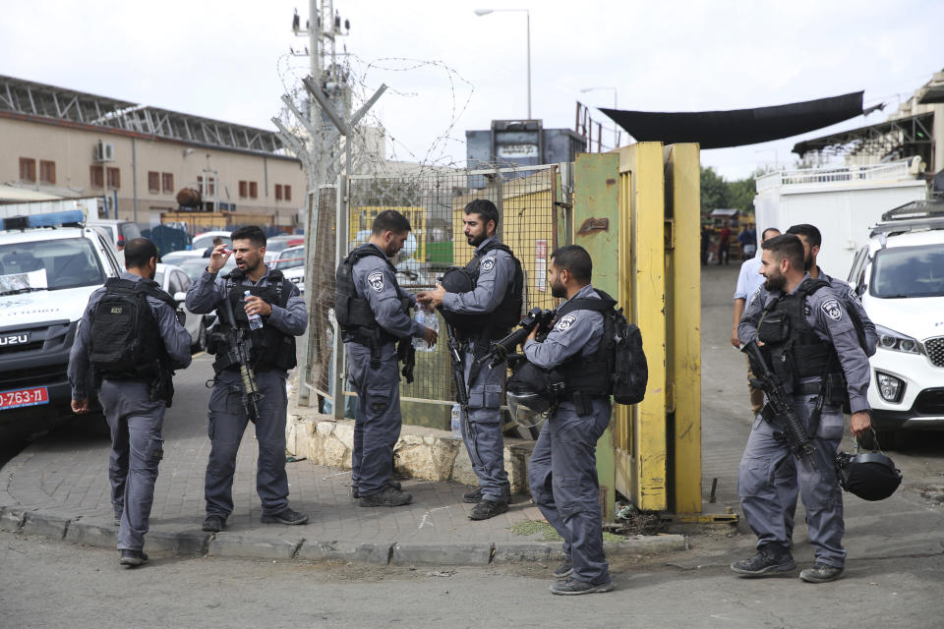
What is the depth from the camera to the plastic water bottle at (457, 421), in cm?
714.8
